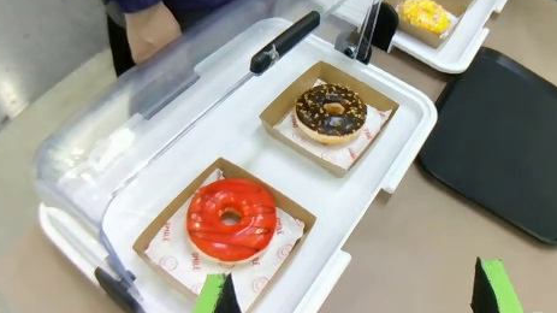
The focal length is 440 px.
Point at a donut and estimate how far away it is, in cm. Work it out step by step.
Position in the image: (232, 212)
Endpoints: (187, 220), (276, 220)
Apparent size = 276 - 187 = 89 px
Real size ≈ 9.1 cm
Depth = focal length * real size / apparent size = 440 * 9.1 / 89 = 45.0 cm
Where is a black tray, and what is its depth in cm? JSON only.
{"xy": [508, 140], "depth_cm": 63.5}
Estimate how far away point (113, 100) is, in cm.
34.2
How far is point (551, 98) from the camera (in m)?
0.725
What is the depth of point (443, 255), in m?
0.489
